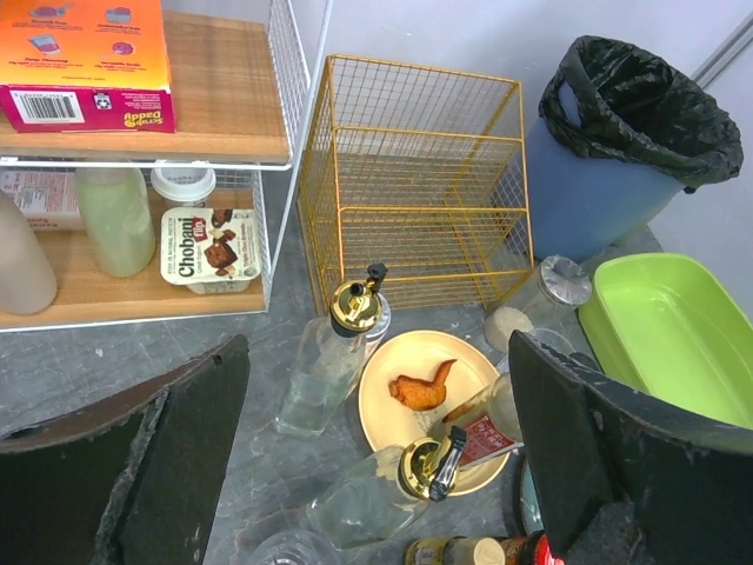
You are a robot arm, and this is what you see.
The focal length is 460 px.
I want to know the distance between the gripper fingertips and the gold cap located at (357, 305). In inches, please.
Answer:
6.1 inches
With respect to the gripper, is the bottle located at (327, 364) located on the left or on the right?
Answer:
Left
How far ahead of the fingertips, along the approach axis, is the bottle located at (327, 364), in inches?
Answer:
4.0 inches
